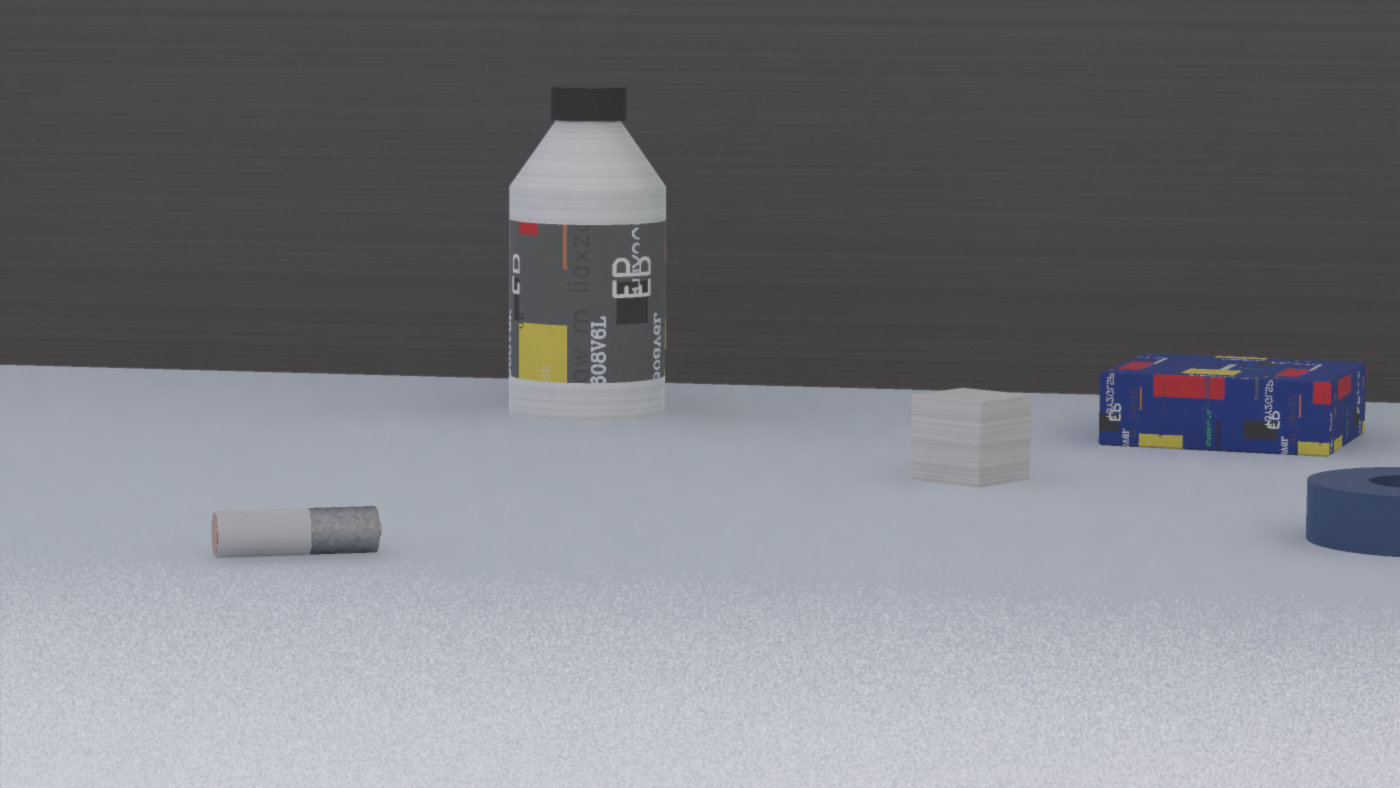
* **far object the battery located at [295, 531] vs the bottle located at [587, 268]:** The bottle.
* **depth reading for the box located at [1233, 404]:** 1.48 meters.
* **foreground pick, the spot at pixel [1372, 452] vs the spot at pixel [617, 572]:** The spot at pixel [617, 572].
